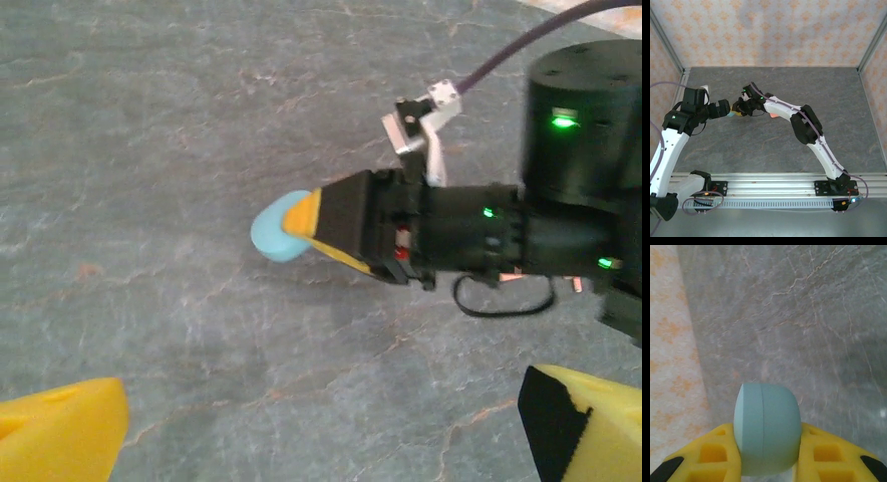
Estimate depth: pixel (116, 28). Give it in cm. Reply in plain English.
37.0 centimeters from the camera.
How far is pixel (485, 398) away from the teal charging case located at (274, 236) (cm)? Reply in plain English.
Just about 25.8 centimeters.
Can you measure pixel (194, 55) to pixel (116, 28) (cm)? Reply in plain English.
About 7.4 centimeters.
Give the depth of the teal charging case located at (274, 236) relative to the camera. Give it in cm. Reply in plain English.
That's 29.9 centimeters.
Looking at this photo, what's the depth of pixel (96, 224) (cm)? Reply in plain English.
Maybe 32.3 centimeters.
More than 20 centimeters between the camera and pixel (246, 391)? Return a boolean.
true
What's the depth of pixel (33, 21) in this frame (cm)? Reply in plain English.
35.1 centimeters.
